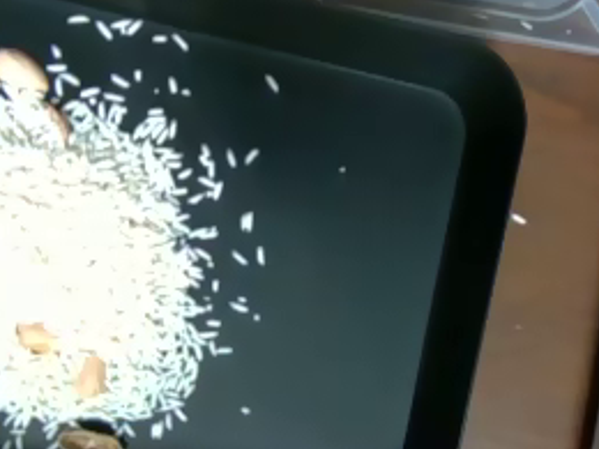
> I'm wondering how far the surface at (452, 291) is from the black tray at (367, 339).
37 mm
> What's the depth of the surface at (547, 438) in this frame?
282 mm
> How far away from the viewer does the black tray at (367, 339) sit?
278 mm
